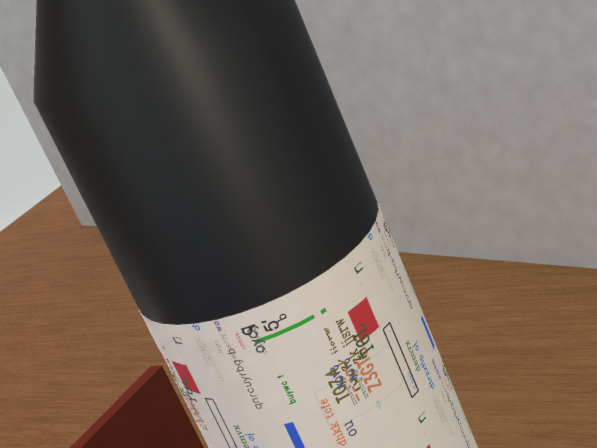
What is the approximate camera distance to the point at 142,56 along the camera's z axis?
343mm

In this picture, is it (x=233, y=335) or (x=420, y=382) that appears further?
(x=420, y=382)

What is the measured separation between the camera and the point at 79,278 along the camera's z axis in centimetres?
515.2

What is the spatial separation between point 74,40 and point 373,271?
4.62 inches

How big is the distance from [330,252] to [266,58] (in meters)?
0.063

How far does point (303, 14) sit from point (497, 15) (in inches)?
30.43

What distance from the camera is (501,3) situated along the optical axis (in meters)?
3.224

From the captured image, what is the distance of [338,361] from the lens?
0.381 m

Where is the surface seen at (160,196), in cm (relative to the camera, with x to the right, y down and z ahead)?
(-4.1, -0.8, 35.8)

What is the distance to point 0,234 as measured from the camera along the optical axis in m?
6.211

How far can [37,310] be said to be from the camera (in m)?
5.003

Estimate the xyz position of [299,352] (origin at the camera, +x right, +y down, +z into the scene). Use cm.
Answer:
(0.0, 4.0, 37.7)

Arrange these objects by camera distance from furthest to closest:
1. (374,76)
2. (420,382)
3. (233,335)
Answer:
(374,76), (420,382), (233,335)

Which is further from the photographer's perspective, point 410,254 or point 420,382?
point 410,254

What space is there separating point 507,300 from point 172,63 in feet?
10.756

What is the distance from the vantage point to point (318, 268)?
0.372 meters

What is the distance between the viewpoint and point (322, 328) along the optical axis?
37.7cm

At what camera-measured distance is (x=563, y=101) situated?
3254mm

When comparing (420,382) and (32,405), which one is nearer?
(420,382)

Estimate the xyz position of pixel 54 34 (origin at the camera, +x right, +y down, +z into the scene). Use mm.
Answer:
(-72, -56, 357)

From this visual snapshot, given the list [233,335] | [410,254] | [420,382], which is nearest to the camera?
[233,335]

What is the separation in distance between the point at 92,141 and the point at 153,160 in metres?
0.020
